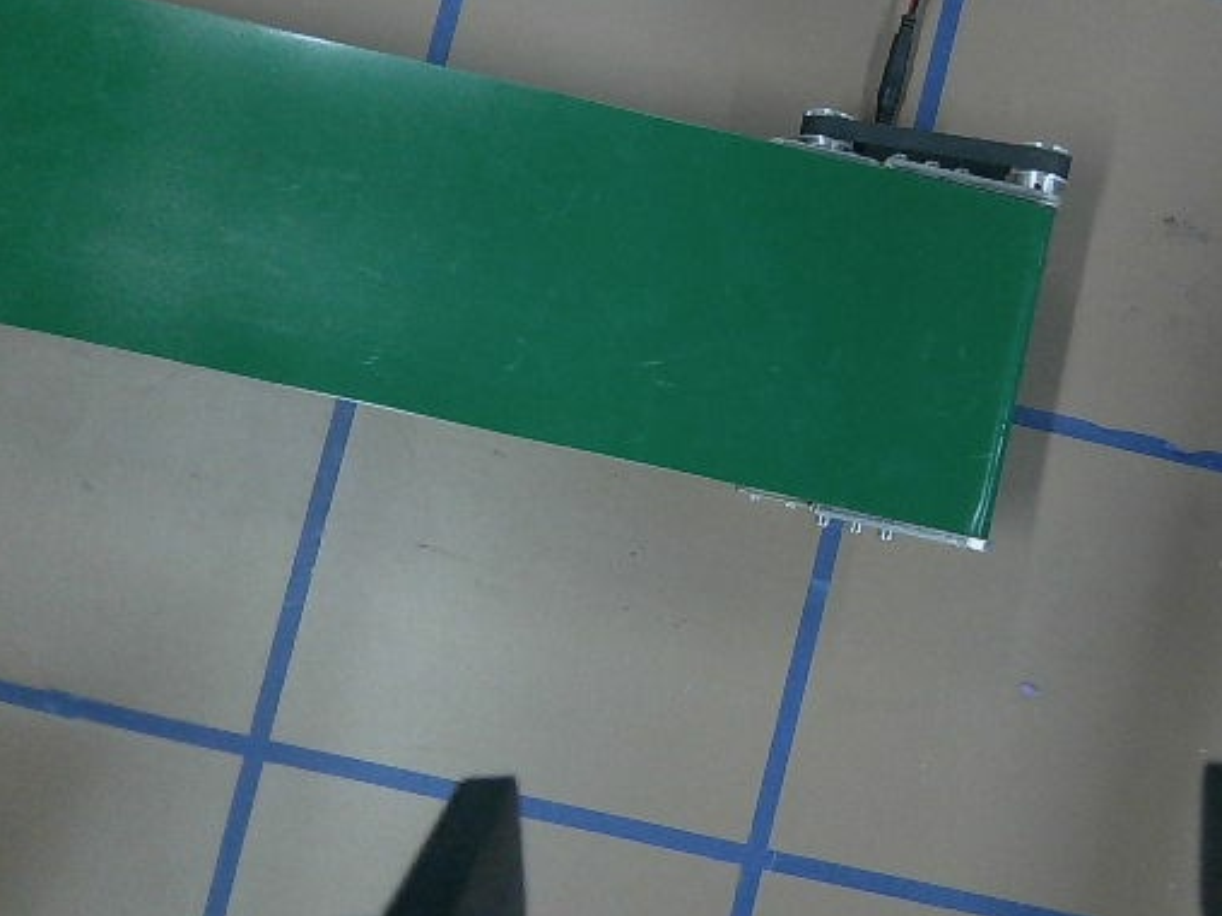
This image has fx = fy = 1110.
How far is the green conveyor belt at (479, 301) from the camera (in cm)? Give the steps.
Actual size ≈ 14.5 cm
Endpoints: (453, 420), (527, 89)
Apparent size = √((527 − 453)² + (420 − 89)²) = 339 px
Depth = focal length × actual size ÷ apparent size = 1110 × 14.5 ÷ 339 = 47.5 cm
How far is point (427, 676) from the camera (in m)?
0.535
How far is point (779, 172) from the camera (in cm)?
48.0
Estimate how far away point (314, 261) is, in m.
0.468
